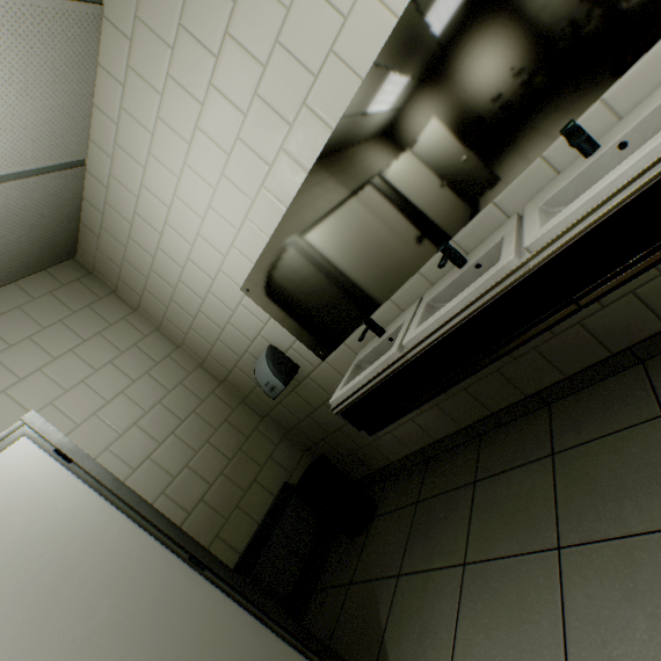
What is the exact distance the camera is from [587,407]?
192 centimetres

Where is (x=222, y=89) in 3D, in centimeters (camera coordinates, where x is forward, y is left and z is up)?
(200, 58, 127)

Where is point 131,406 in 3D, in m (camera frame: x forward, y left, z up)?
(2.83, 1.54, -0.59)

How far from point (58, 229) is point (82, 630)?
2.74 meters

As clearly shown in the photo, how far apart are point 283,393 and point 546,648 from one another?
2.26m

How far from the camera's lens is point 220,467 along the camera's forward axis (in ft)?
9.62

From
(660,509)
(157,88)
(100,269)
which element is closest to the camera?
(660,509)

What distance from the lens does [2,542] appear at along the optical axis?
4.01 ft

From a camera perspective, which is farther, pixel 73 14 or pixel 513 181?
pixel 73 14

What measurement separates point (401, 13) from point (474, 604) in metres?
2.52

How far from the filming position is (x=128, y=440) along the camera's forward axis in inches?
106

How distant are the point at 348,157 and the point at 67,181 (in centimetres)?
206

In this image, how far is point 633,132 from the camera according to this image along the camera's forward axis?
4.25ft

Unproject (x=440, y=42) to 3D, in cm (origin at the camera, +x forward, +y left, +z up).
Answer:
(154, -44, 117)

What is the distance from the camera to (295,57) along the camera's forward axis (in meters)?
1.78

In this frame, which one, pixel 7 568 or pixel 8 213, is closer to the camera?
pixel 7 568

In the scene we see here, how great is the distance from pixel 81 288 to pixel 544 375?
3547 millimetres

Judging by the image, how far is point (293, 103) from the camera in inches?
74.4

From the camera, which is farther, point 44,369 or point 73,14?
point 44,369

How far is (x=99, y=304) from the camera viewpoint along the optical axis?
3.16 metres

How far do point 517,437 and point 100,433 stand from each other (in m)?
2.78

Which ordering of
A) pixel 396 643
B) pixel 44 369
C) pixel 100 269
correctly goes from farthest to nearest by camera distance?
1. pixel 100 269
2. pixel 44 369
3. pixel 396 643

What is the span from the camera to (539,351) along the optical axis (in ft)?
6.72
